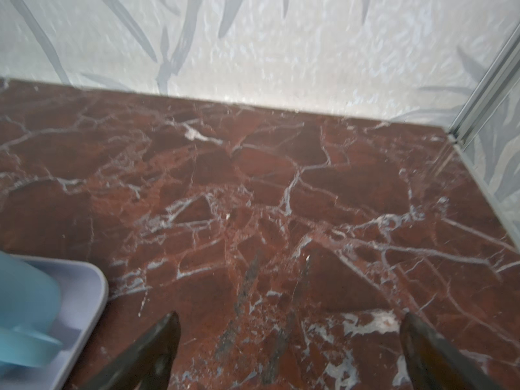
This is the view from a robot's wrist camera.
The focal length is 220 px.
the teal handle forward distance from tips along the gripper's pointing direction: 2.1 centimetres
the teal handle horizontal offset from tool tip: left by 16.4 centimetres
